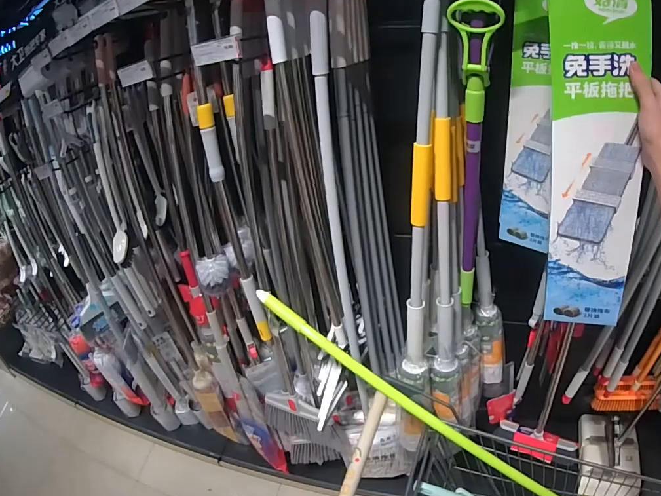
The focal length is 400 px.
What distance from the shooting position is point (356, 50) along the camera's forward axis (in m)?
0.764

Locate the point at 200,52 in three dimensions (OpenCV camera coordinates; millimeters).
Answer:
(-245, -340, 619)

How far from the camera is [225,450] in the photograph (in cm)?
161.4

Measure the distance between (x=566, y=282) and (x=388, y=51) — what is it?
655 mm

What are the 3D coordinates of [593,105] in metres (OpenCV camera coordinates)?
(0.305, -0.195, 0.402)

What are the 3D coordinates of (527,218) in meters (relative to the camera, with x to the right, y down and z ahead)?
(0.389, -0.070, 0.743)

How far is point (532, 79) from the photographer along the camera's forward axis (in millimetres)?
590

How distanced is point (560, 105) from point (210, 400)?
1.360 meters

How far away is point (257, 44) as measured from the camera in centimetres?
78.7

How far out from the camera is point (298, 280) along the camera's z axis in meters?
1.060

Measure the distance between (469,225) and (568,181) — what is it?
0.333 m

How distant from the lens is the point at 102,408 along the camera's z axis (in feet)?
6.575

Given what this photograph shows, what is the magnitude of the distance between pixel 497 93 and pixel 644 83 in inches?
12.53

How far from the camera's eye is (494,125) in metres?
0.691

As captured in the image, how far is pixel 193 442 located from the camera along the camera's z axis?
66.51 inches

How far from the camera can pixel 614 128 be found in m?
0.399
